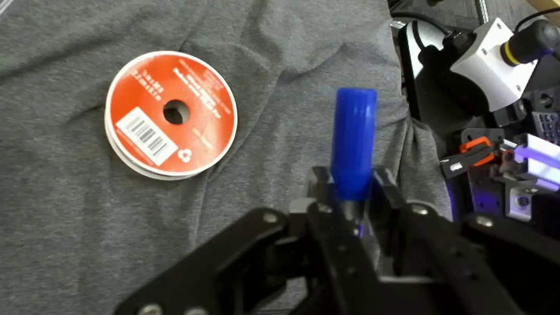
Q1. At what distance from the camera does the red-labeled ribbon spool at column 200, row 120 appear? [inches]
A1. Depth: 12.1 in.

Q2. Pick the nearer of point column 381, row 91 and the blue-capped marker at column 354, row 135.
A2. Going with the blue-capped marker at column 354, row 135.

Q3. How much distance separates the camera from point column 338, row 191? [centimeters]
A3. Estimated at 16.3 cm.

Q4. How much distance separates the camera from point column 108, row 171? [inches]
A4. Its depth is about 11.5 in.

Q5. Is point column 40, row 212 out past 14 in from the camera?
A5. No.

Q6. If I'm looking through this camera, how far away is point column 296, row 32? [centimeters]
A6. Roughly 37.9 cm from the viewpoint.

